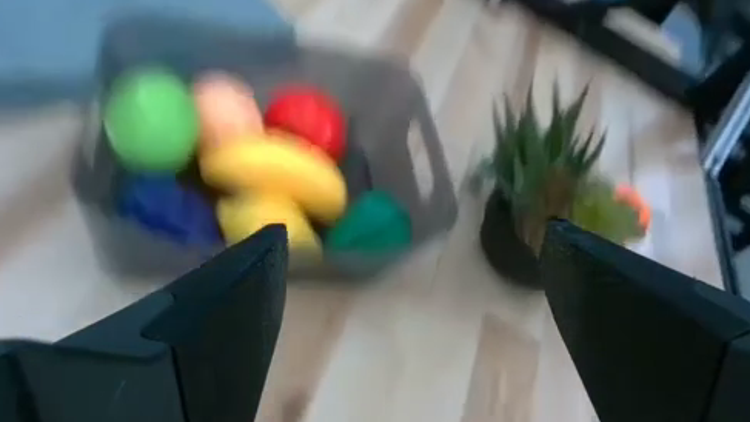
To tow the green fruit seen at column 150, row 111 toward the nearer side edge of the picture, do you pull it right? no
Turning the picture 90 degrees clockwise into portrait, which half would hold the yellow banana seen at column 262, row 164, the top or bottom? top
